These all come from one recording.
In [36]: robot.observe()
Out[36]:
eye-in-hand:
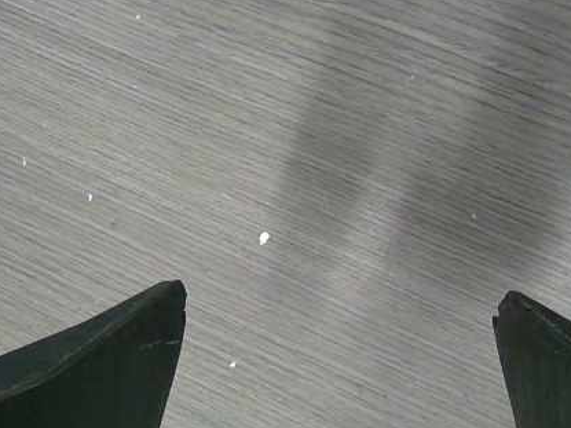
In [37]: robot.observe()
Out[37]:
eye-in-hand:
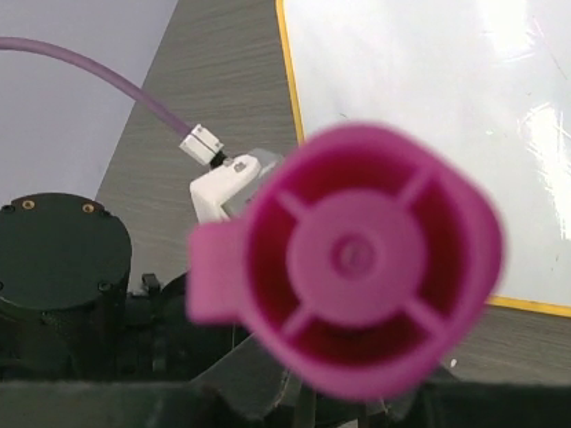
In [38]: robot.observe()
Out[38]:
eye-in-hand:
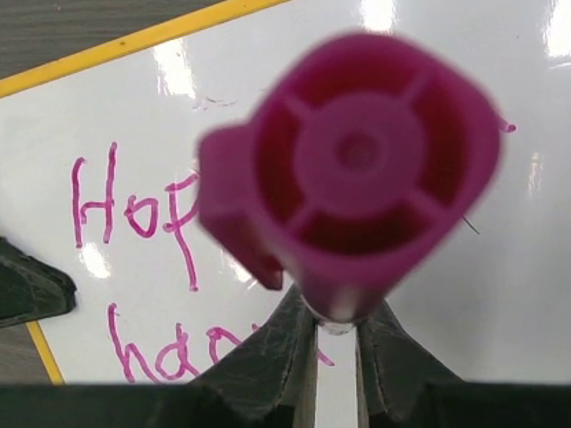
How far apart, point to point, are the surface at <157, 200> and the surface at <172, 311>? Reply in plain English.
The direct distance between the surface at <157, 200> and the surface at <172, 311> works out to 44mm.
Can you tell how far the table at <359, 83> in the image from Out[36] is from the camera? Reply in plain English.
Relative to the camera, the table at <359, 83> in the image from Out[36] sits at a depth of 190mm.
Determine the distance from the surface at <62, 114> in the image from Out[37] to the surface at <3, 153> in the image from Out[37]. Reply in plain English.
Measured in 3D, the distance from the surface at <62, 114> in the image from Out[37] to the surface at <3, 153> in the image from Out[37] is 94mm.
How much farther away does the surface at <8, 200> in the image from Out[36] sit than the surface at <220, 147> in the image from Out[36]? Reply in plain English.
The range offset of the surface at <8, 200> in the image from Out[36] beyond the surface at <220, 147> in the image from Out[36] is 43mm.
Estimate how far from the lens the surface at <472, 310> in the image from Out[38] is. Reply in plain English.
The camera sees the surface at <472, 310> in the image from Out[38] at a depth of 165mm.
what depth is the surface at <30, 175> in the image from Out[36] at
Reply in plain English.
The surface at <30, 175> in the image from Out[36] has a depth from the camera of 250mm.
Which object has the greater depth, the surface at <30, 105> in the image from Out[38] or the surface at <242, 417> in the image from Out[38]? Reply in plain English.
Ranking the surface at <30, 105> in the image from Out[38] and the surface at <242, 417> in the image from Out[38] by depth, the farther comes out as the surface at <30, 105> in the image from Out[38].
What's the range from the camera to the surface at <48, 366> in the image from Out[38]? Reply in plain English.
The surface at <48, 366> in the image from Out[38] sits 237mm from the camera.
